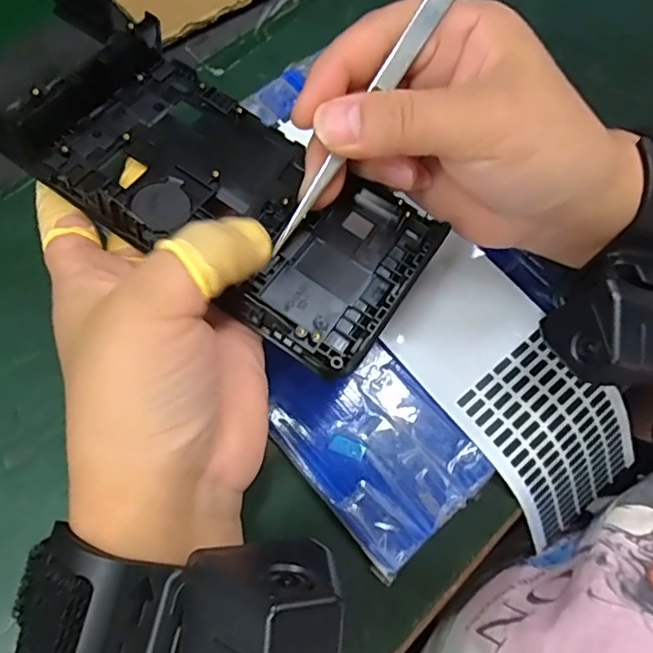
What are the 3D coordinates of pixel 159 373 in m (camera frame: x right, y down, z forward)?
(-0.043, 0.012, 0.143)

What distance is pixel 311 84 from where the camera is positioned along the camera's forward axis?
0.601ft

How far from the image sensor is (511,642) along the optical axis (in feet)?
0.62

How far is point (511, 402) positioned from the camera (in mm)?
248

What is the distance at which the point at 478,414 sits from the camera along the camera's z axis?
0.24 meters

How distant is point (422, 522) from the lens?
23.1cm

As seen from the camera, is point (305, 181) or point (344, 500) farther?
point (344, 500)

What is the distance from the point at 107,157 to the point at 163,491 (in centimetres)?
13.0

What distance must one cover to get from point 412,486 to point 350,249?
9.8 centimetres

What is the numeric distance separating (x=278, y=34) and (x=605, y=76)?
0.19m

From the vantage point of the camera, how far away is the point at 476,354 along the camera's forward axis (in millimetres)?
256

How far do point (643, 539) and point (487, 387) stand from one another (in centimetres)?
7.5

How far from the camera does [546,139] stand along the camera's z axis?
0.583 ft

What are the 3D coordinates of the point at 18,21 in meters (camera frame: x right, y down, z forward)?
(-0.167, -0.165, 0.289)

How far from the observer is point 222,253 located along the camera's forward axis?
156 mm

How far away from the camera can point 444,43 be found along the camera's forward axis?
0.19m

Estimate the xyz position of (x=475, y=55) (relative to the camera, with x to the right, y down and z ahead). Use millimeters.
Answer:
(47, -87, 184)

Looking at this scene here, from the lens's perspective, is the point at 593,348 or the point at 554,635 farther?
the point at 593,348

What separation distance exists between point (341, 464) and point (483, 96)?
0.479 ft

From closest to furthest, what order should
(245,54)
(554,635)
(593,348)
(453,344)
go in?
(554,635) → (593,348) → (453,344) → (245,54)

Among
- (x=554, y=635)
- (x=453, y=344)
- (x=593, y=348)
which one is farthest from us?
(x=453, y=344)

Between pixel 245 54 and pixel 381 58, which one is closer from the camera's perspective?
pixel 381 58

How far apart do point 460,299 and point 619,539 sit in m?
0.11
